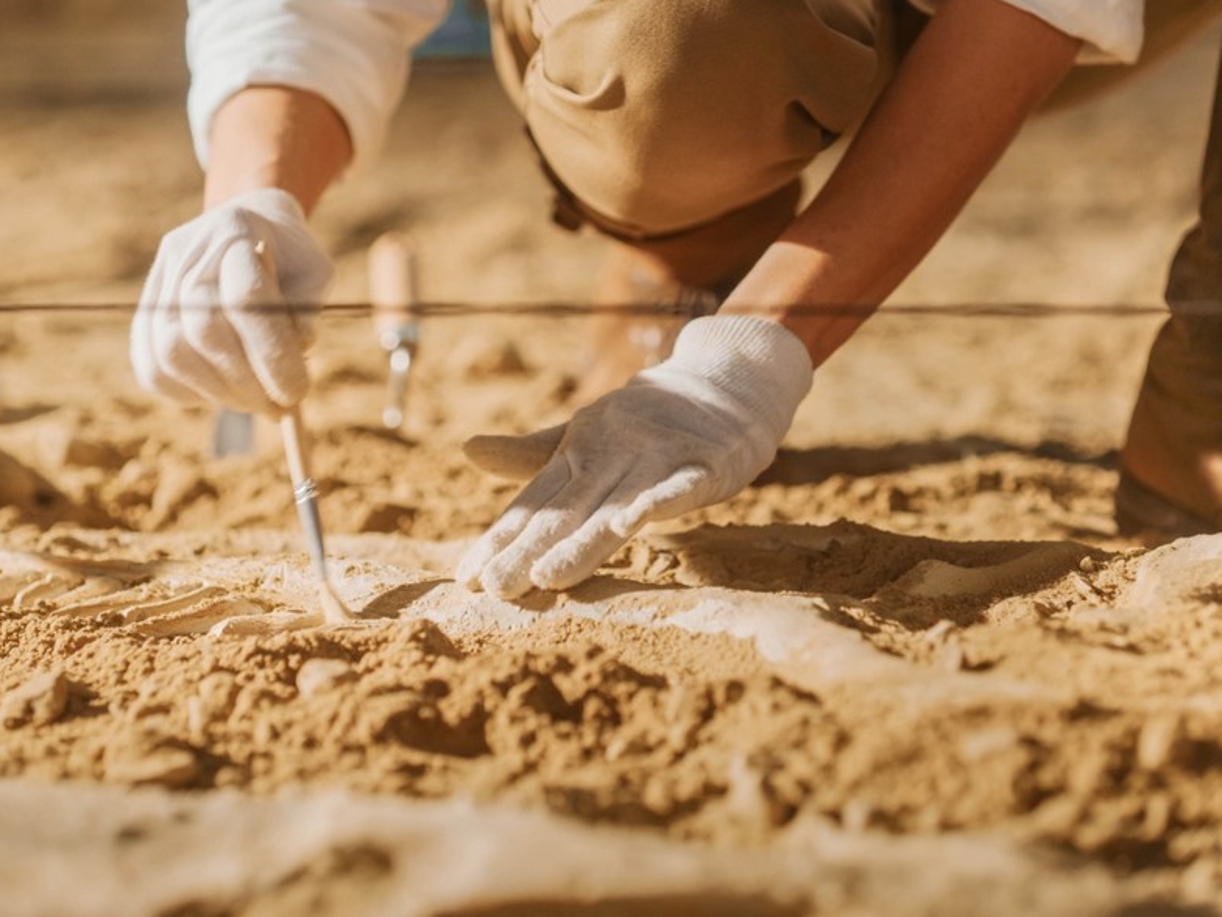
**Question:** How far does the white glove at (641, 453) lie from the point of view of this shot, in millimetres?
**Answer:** 1255 millimetres

